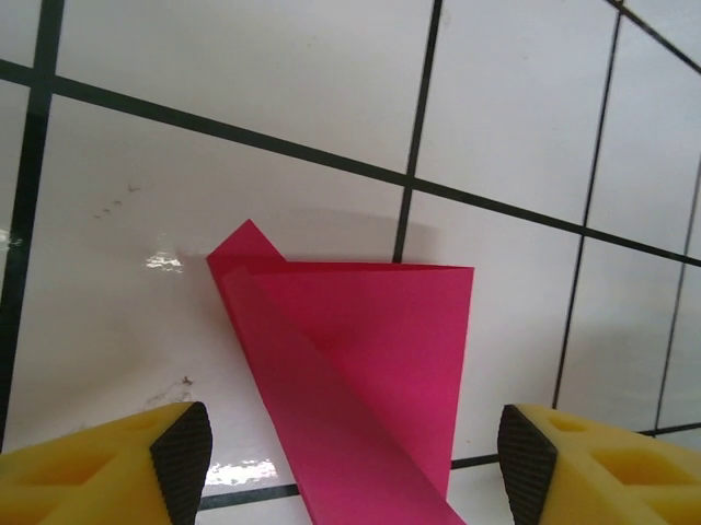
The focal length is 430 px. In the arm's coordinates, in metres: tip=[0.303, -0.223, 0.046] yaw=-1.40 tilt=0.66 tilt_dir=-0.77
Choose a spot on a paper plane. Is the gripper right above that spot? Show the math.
Paper plane: at (371, 339)
Going straight down, the gripper lands at: (304, 386)
Gap right in the picture ≈ 0.025 m
Gap up in the picture ≈ 0.008 m
Picture right, in the arm's axes = (cos(yaw), sin(yaw)) = (cos(-1.40), sin(-1.40)) = (0.170, -0.985)
Picture up, in the arm's axes = (-sin(yaw), cos(yaw)) = (0.985, 0.170)
Move = gap right × picture right + gap up × picture up = 0.025 × (0.170, -0.985) + 0.008 × (0.985, 0.170) = (0.012, -0.023) m
Target = tip + move = (0.303, -0.223) + (0.012, -0.023) = (0.315, -0.246) m
Distance to move = √(0.012² + (-0.023)²) = 0.026 m
Lined up (within 0.02 m)? 0.026 ≥ 0.02, so no
